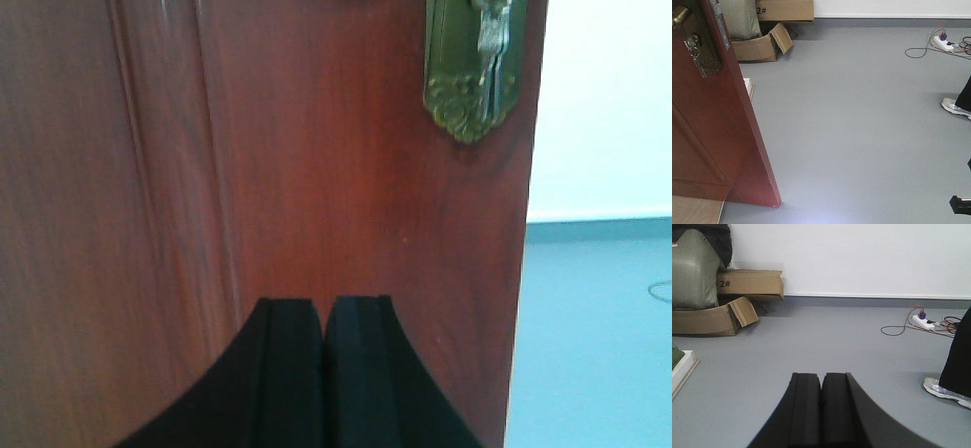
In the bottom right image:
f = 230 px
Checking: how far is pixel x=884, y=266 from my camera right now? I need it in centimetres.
Looks like 209.1 cm.
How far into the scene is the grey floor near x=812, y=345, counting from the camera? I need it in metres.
It's roughly 1.732 m from the lens.
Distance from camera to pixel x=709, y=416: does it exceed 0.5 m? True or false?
True.
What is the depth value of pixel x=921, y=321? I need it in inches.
That's 79.8 in.
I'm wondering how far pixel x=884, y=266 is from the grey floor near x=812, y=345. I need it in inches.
Best guess: 39.4 in.
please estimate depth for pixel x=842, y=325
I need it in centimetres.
Roughly 200.6 cm.
